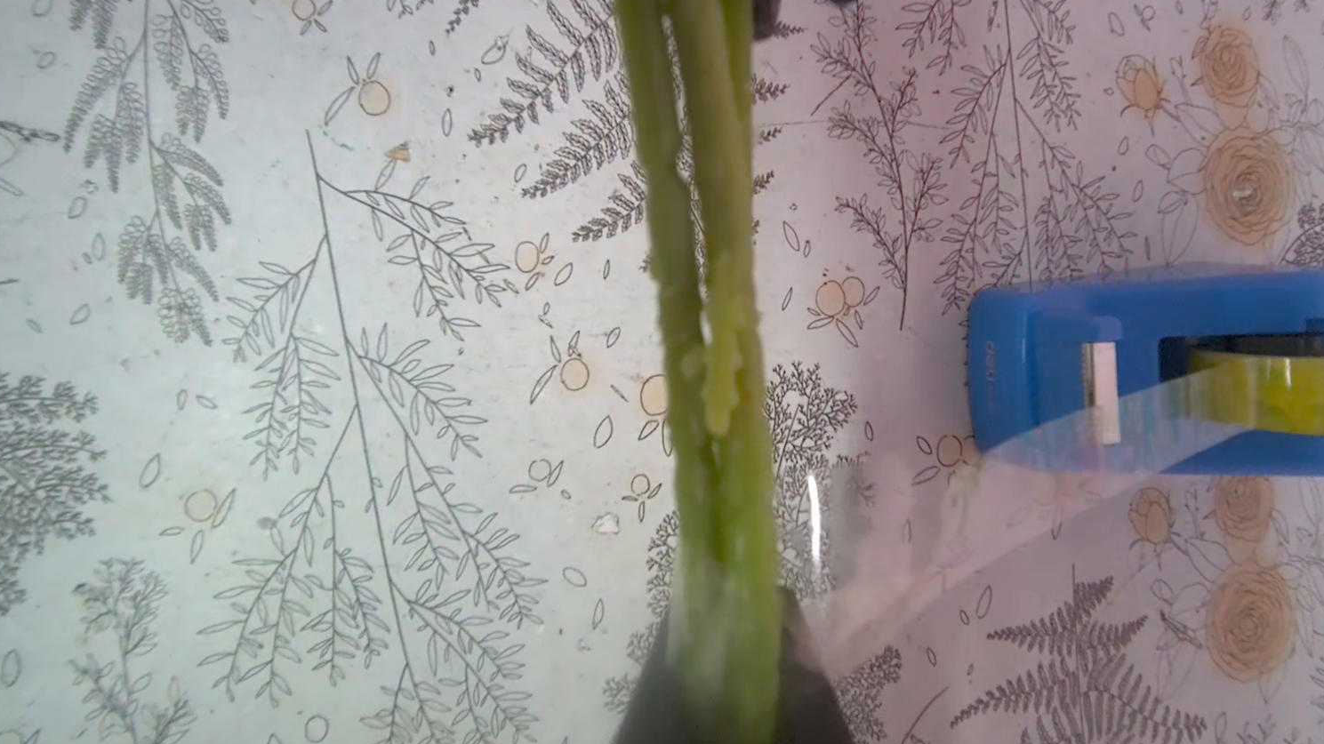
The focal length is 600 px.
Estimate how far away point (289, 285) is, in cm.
15.8
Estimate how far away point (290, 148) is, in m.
0.158
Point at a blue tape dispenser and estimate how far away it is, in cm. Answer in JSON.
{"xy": [1316, 333], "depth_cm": 16.4}
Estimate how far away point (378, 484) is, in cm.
16.2
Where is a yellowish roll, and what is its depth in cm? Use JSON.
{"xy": [1322, 393], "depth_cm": 15.0}
